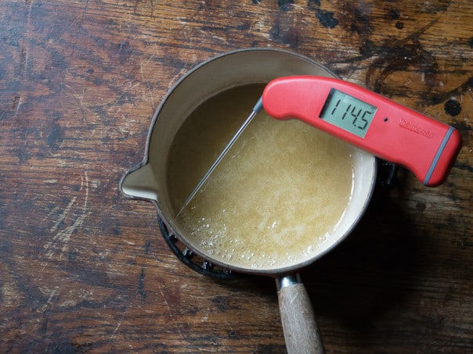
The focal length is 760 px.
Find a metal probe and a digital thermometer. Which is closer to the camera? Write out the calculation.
Metal probe: pixel (222, 153), depth ≈ 60.6 cm
Digital thermometer: pixel (359, 125), depth ≈ 54.3 cm
Compare the depths: 54.3 < 60.6
Answer: digital thermometer
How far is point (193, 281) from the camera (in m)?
0.62
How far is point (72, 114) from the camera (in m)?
0.64
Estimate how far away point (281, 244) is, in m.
0.59
